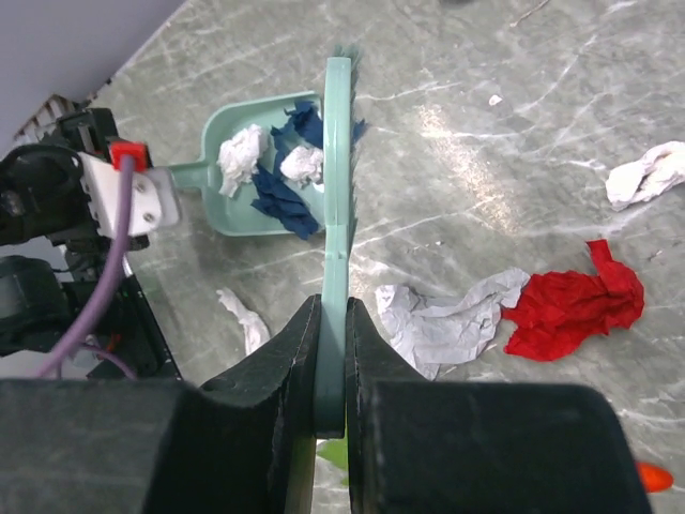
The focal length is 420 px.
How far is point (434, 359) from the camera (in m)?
0.366
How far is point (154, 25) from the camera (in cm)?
53.4
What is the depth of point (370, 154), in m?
0.407
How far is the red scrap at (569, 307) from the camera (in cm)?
30.4
